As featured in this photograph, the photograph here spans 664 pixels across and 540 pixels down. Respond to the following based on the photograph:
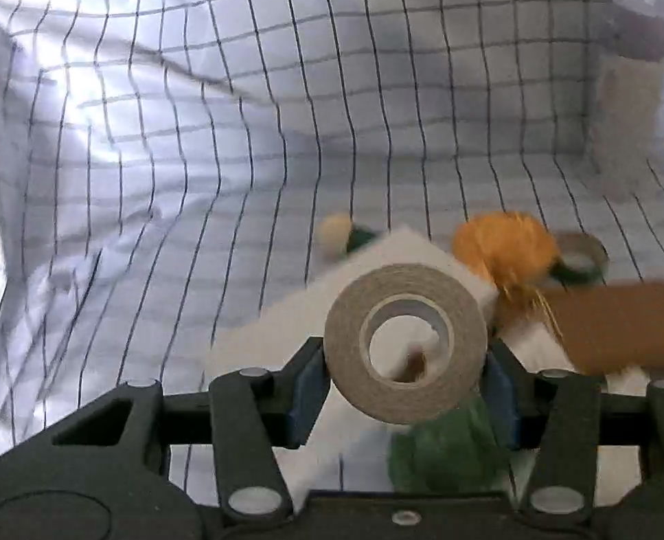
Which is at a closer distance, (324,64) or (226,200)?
(324,64)

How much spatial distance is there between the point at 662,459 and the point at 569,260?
33.1 centimetres

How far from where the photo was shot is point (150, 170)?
0.483m

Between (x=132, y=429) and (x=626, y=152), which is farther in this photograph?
(x=626, y=152)

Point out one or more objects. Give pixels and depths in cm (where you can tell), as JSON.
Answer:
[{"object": "checked cloth", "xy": [130, 140], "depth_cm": 46.1}, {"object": "orange pom-pom", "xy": [504, 246], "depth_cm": 34.6}, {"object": "beige tape roll", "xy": [406, 343]}, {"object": "brown card", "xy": [624, 325], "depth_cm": 30.9}, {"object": "white foam block", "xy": [295, 325]}, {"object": "small tape ring", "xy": [579, 253]}]

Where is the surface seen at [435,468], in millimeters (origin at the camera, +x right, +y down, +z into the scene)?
(50, 103, 245)

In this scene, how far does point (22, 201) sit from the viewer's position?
0.405 m

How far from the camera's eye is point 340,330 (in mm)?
139

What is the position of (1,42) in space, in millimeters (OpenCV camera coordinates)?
(-340, -210, 393)

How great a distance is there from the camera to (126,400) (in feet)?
0.301

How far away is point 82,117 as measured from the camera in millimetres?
444

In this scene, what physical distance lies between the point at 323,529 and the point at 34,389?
0.390 meters

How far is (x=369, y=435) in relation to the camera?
309 millimetres

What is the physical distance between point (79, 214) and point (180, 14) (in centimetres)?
20.9

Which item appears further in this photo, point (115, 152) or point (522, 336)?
point (115, 152)

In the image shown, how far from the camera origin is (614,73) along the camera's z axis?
346 mm

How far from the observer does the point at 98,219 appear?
0.459 m

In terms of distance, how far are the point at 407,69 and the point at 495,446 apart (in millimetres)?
331
